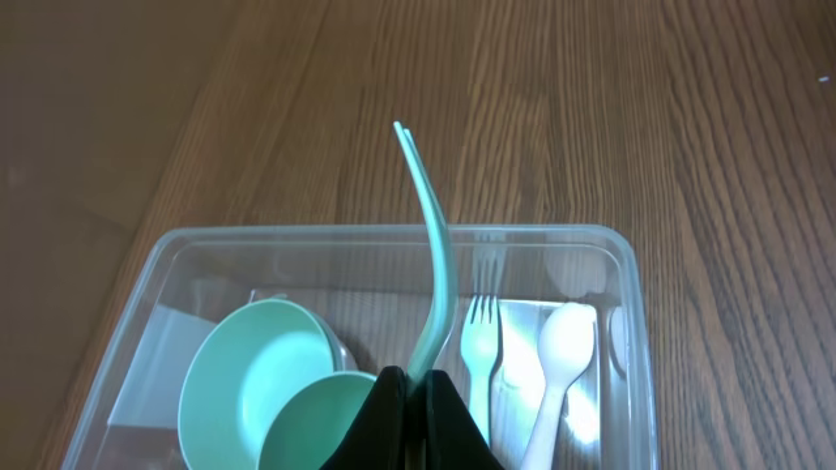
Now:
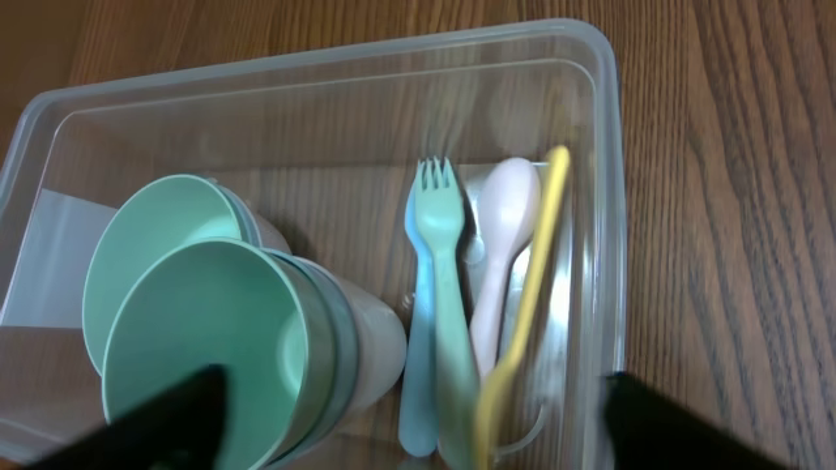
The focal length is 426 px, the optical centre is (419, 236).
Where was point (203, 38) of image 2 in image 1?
[279, 173]
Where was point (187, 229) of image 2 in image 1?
[271, 338]
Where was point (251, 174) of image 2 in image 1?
[319, 293]
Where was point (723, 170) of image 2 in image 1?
[716, 318]
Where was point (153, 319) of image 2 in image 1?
[289, 432]
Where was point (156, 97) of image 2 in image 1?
[270, 241]
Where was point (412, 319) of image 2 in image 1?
hidden
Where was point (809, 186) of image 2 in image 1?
[783, 336]
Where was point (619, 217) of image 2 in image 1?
[646, 372]
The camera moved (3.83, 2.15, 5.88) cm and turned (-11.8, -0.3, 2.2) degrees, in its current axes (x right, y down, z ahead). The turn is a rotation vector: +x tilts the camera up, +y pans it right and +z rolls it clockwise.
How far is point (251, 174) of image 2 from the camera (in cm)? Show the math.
Match in image 1: (319, 293)
Lens distortion: small
Corrected for the turn = (319, 293) rotated by (11.8, 0.3, -2.2) degrees = (323, 209)
Shift in x = 323 - 251 = 72 px
Pixels from centre = 323 - 419 = -96 px
Depth = (focal length · move right - pixels from centre · move ahead) / shift = (426 · 3.83 - (-96) · 5.88) / 72 = (1631.58 - (-564.48)) / 72 = 2196.06 / 72 = 30.5 cm
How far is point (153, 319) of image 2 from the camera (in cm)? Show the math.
Match in image 1: (289, 432)
Lens distortion: small
Corrected for the turn = (289, 432) rotated by (11.8, 0.3, -2.2) degrees = (306, 338)
Shift in x = 306 - 153 = 153 px
Pixels from centre = 306 - 419 = -113 px
Depth = (focal length · move right - pixels from centre · move ahead) / shift = (426 · 3.83 - (-113) · 5.88) / 153 = (1631.58 - (-664.44)) / 153 = 2296.02 / 153 = 15.0 cm
